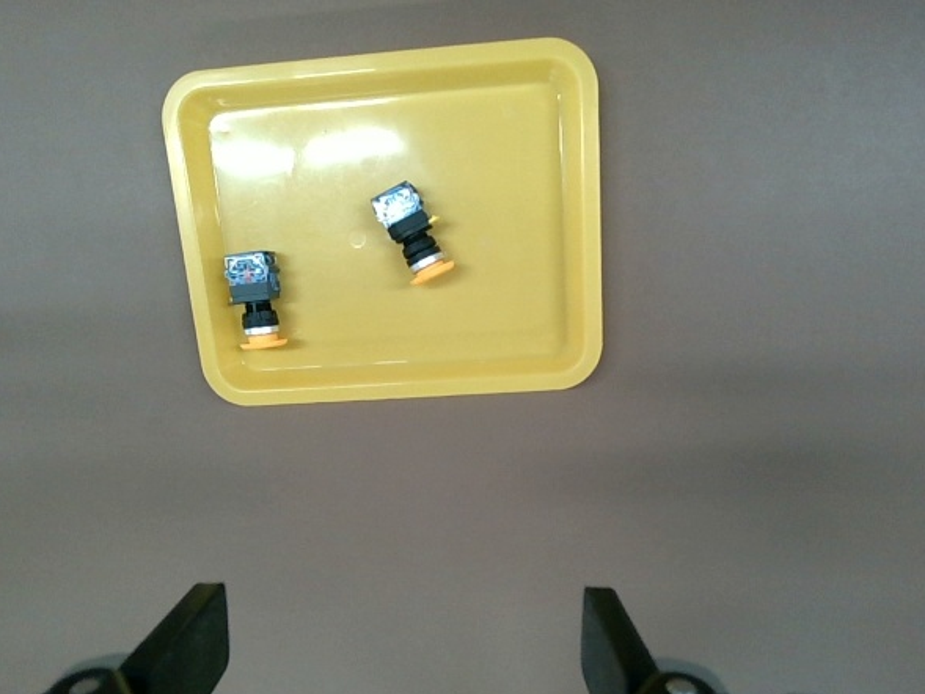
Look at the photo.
Query: I'm trying to aim at the yellow tray near (281, 148) — tell me the sideways and up/down shift. (in inches) A rough figure will do. Use a full sentence.
Result: The horizontal and vertical correction to target the yellow tray near (281, 148) is 5 inches left and 8 inches up.
Query: How much distance separates the camera from the yellow tray near (281, 148)? (in inches) A rough figure will do. Use a full sentence.
Result: The range from the camera to the yellow tray near (281, 148) is 19 inches.
